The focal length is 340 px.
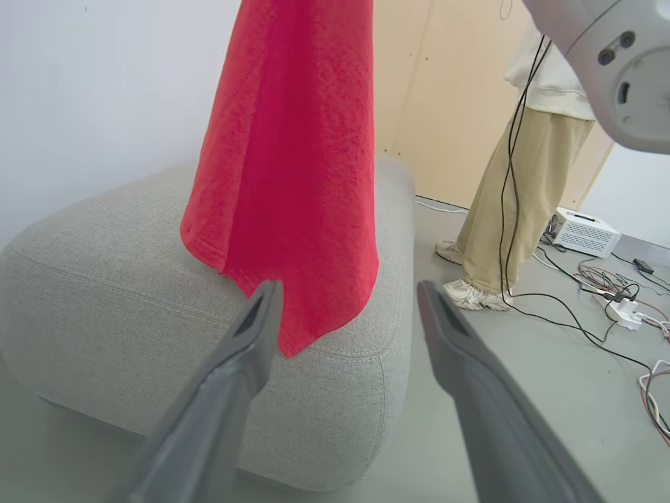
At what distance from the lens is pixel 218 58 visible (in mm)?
1091

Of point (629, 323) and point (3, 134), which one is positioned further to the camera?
point (629, 323)

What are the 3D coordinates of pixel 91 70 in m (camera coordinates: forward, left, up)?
(0.744, 0.515, 0.382)

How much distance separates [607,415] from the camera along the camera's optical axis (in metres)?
0.81

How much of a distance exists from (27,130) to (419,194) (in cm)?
190.4

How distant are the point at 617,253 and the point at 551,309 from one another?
1.23m

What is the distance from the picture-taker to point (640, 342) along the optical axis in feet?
3.75

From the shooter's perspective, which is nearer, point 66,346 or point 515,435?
point 515,435

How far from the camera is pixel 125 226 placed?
0.49 meters

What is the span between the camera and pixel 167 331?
40.9 cm

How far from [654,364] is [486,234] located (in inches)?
28.91

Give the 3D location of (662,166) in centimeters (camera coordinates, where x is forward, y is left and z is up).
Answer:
(197.6, -208.2, 54.7)

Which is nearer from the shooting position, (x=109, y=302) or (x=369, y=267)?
(x=369, y=267)

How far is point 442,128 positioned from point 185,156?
1471 millimetres

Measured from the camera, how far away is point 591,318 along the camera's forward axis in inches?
48.38

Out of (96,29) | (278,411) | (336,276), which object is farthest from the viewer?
(96,29)

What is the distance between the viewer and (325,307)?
377 mm

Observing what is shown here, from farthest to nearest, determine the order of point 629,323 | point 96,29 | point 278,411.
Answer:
point 629,323
point 96,29
point 278,411

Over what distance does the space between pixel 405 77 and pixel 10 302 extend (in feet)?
6.48

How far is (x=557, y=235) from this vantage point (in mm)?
1885

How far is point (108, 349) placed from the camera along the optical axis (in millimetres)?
425

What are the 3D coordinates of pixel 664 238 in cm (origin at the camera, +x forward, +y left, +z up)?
(216.4, -230.9, 9.7)

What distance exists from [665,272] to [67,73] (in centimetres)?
288.9
